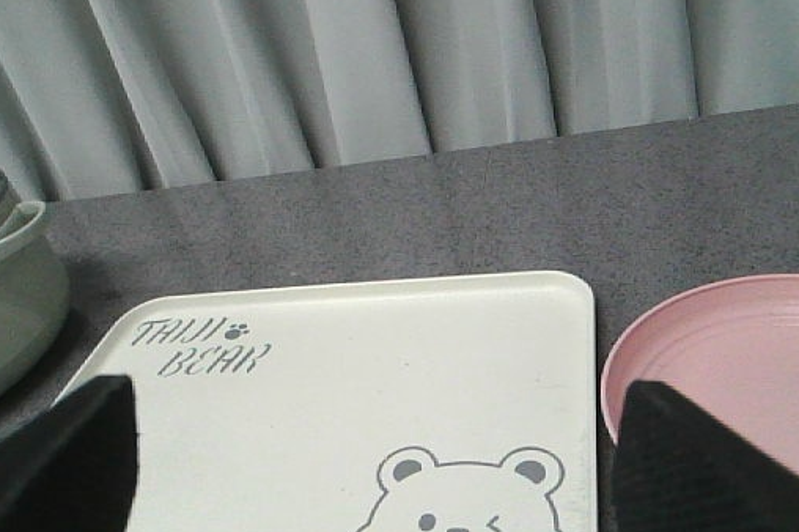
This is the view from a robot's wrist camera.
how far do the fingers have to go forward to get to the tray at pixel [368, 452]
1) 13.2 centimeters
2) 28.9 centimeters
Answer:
2) 28.9 centimeters
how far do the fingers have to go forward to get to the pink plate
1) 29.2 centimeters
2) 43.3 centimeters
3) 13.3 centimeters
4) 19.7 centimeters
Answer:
1) 29.2 centimeters
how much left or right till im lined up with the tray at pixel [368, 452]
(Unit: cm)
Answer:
0.6 centimeters left
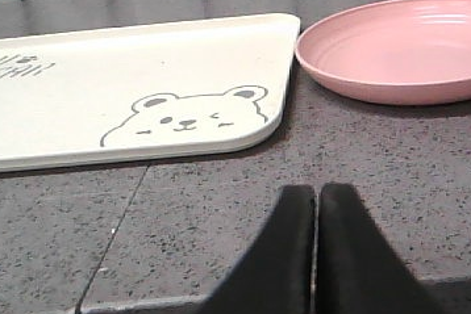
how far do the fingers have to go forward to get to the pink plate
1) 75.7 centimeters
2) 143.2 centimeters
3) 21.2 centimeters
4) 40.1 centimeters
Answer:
4) 40.1 centimeters
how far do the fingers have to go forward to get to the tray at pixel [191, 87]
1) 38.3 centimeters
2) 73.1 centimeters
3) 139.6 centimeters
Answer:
1) 38.3 centimeters
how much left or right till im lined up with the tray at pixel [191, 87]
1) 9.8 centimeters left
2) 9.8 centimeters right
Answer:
1) 9.8 centimeters left
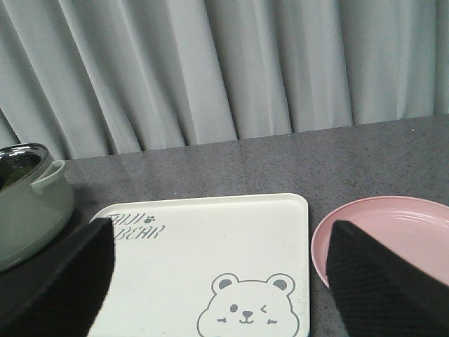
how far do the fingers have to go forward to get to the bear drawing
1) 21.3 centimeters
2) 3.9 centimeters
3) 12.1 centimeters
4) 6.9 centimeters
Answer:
1) 21.3 centimeters
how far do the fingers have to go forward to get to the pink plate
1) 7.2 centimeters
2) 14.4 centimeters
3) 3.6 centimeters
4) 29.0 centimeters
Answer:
4) 29.0 centimeters
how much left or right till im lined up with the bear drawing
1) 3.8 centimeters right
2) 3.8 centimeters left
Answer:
1) 3.8 centimeters right
